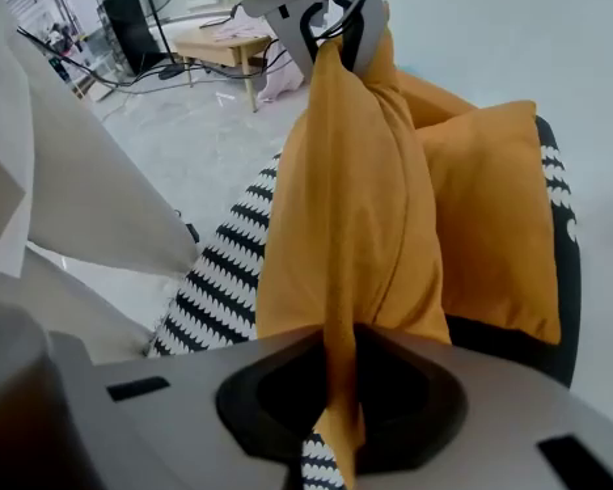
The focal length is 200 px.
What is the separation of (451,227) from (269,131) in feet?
3.768

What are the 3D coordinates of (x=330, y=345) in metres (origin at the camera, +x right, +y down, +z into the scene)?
(0.011, 0.052, 0.096)

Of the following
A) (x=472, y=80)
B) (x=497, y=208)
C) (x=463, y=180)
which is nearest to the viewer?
(x=497, y=208)

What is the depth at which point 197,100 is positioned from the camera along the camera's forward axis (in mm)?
1280

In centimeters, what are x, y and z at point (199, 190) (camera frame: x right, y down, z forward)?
(-57.2, -27.6, 99.7)

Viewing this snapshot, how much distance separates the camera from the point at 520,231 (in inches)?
6.52

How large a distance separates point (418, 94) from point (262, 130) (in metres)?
0.924

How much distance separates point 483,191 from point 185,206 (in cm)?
118.2

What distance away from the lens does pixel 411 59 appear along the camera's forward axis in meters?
0.734

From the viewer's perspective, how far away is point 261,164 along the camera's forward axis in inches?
39.81

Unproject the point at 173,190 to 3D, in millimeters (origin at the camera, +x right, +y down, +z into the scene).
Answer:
(-749, -285, 1014)

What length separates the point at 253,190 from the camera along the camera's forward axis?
0.519 m

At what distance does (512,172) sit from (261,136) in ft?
3.883

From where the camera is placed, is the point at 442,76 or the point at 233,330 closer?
the point at 233,330

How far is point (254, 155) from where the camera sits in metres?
1.036

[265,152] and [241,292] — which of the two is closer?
[241,292]

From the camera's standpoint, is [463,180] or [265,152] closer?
[463,180]

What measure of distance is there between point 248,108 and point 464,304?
1525mm

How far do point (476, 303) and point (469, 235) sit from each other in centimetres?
9.8

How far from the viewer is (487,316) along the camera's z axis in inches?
7.28

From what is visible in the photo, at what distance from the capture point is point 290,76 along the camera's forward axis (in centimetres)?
106.3

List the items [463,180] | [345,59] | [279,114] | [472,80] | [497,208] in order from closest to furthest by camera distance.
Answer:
[345,59], [497,208], [463,180], [472,80], [279,114]

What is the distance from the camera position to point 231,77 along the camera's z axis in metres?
1.311
